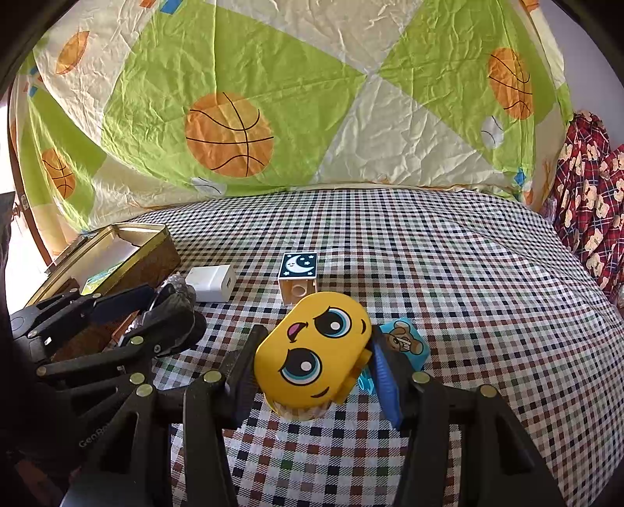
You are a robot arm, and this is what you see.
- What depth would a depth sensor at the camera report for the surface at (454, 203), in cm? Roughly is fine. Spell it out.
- Thirty-five centimetres.
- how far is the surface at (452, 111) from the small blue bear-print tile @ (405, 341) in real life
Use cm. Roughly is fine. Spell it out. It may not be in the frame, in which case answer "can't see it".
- Forty centimetres.
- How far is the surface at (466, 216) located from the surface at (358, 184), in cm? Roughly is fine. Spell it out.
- Nineteen centimetres.
